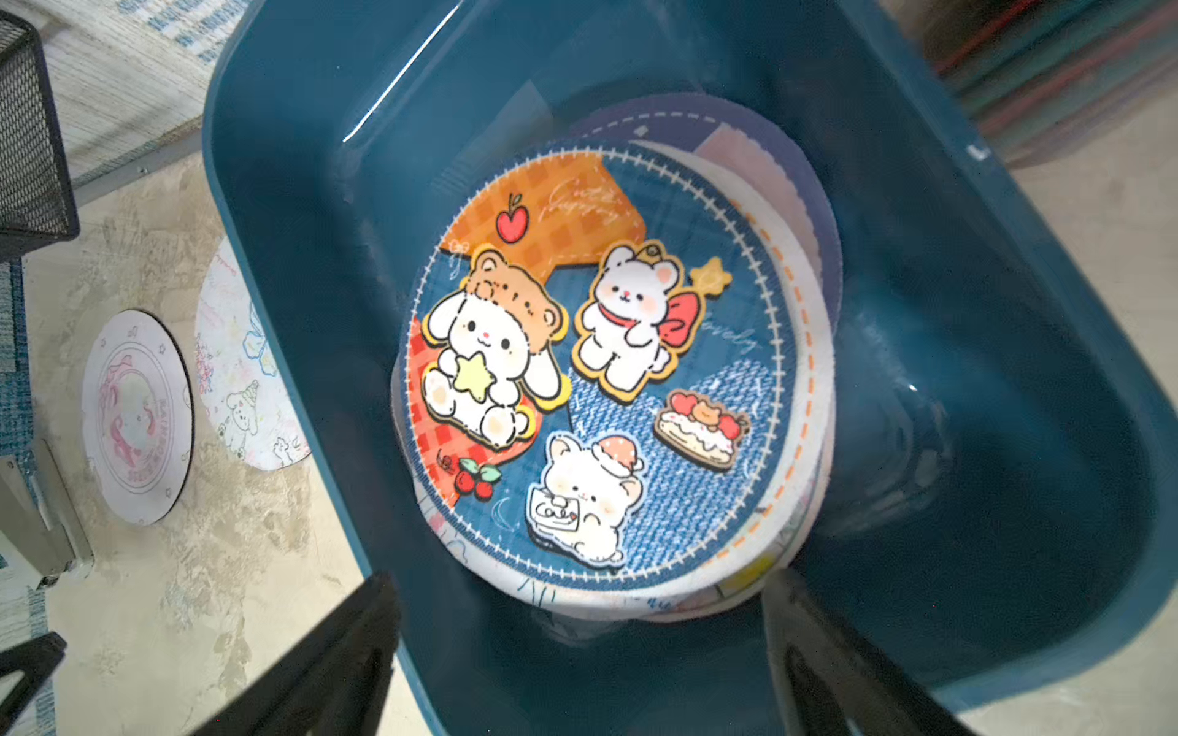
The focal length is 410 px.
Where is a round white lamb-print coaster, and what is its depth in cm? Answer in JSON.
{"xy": [239, 381], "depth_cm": 32.2}
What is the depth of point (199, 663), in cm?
35.0
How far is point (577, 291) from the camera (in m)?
0.173
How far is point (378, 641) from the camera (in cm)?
8.7
